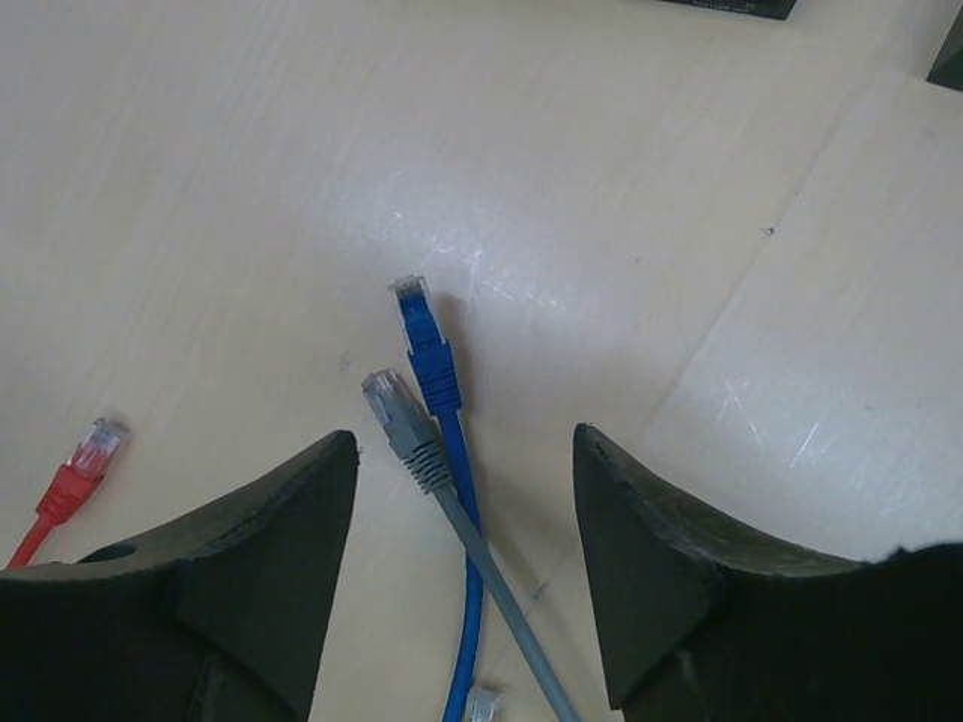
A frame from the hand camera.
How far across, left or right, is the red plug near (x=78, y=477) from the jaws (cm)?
Close to 14.7cm left.
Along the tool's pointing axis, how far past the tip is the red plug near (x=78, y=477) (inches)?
Around 1.1in forward.
